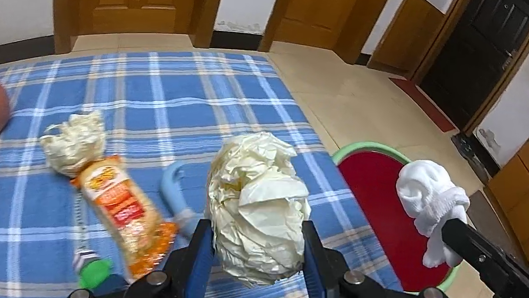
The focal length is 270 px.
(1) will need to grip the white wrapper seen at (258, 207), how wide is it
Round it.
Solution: Around 4 centimetres
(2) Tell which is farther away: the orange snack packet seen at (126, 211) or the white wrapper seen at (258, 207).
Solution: The orange snack packet
